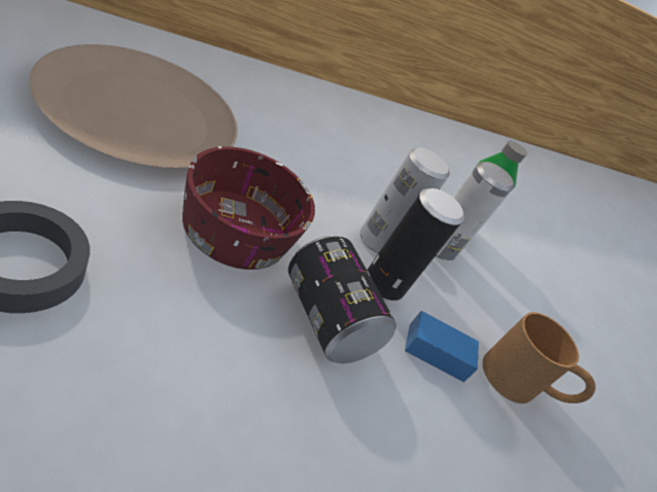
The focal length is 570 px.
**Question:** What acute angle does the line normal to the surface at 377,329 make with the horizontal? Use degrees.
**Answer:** 0

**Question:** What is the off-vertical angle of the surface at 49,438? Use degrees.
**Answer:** 90

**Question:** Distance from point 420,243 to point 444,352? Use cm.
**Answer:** 11.7

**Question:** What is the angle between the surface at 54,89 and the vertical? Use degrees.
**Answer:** 70

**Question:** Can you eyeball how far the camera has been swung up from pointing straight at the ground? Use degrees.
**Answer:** 52

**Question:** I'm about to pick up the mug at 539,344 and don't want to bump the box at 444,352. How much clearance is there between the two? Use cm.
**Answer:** 2.2

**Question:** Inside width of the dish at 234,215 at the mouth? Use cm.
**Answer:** 13.0

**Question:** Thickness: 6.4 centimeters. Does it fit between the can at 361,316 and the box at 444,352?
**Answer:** no

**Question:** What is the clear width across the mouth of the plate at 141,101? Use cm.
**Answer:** 23.7

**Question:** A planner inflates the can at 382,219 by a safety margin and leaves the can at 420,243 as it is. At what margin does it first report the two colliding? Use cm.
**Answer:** 2.4

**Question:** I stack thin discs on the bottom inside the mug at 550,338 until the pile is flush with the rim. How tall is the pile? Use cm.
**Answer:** 7.0

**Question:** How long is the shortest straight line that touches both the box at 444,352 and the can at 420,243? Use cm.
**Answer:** 3.1

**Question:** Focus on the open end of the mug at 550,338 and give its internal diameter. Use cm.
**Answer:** 6.6

